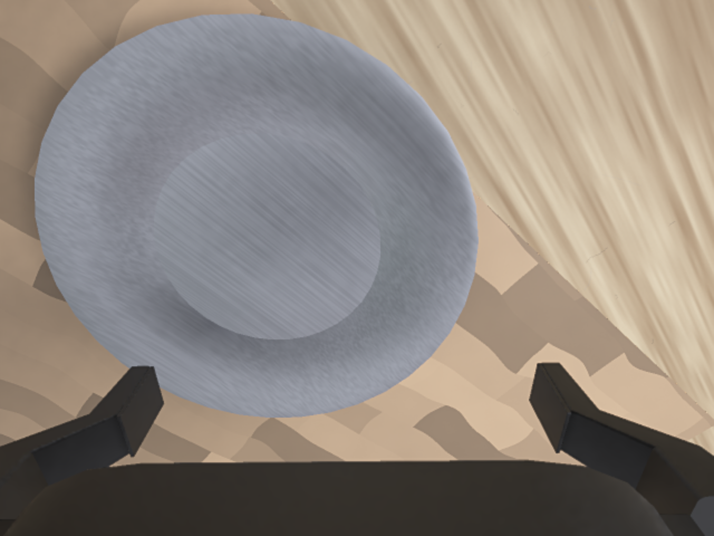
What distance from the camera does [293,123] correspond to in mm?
134

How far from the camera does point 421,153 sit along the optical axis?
132 mm

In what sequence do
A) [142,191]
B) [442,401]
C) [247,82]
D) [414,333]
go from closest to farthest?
[247,82], [142,191], [414,333], [442,401]

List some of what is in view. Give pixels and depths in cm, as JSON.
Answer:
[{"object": "plate", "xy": [256, 214], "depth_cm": 15.2}]

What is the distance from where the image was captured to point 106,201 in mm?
142

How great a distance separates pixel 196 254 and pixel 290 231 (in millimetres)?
37

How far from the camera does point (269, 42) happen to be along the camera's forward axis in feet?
0.382

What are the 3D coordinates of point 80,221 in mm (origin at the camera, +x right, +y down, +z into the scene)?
(-94, -16, 143)

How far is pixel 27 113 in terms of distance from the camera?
0.139 m

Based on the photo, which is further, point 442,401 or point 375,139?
point 442,401

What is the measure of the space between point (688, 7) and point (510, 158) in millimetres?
65

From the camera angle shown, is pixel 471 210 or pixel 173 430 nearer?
pixel 471 210

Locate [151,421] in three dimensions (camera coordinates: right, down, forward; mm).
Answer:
(-57, 42, 115)

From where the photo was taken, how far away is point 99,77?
11.9 cm

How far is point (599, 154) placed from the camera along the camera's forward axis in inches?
5.80

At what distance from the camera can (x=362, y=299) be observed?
0.169 metres

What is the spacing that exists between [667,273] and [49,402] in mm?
281

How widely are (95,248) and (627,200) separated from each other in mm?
195
